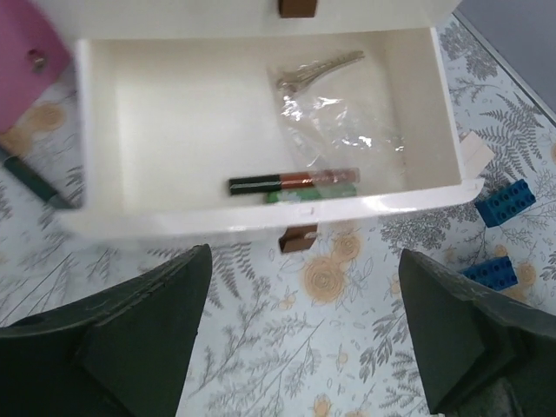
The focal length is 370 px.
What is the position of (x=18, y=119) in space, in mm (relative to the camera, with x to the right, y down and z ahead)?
(-234, -80, 356)

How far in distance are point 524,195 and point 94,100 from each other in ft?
1.421

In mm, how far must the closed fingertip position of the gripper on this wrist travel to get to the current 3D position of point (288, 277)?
219

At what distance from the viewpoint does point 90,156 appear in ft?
0.690

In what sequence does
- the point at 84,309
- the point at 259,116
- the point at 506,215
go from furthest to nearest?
the point at 506,215 > the point at 259,116 > the point at 84,309

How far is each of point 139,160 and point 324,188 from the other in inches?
5.42

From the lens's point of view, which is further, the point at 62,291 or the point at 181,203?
the point at 62,291

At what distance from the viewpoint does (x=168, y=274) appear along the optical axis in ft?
0.371

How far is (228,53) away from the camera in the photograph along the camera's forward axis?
11.99 inches

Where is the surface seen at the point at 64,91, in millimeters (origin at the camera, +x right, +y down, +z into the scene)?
(-200, -110, 368)

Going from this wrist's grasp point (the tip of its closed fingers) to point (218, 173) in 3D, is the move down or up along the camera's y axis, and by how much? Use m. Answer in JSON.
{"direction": "up", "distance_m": 0.047}

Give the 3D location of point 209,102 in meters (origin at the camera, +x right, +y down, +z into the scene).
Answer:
(-0.052, -0.082, 0.297)

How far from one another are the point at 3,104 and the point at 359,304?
14.37 inches

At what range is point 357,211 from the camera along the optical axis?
0.764 feet

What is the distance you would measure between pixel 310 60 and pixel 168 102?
0.397ft

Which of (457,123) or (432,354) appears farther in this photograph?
(457,123)

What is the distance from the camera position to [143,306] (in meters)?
0.095

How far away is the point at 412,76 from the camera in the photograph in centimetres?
29.6

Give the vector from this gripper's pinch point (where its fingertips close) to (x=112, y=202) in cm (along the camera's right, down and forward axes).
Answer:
(-11.1, -2.4, 8.8)

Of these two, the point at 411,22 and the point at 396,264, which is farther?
the point at 396,264

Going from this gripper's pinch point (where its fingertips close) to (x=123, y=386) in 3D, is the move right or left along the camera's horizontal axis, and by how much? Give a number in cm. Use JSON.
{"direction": "left", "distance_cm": 4.5}

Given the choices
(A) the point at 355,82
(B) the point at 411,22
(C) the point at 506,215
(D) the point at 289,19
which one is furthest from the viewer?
(C) the point at 506,215

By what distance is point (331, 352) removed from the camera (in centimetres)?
35.4

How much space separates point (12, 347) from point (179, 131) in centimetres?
24.9

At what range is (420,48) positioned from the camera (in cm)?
28.2

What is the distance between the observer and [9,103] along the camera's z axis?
0.339 m

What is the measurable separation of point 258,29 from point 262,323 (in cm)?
24.7
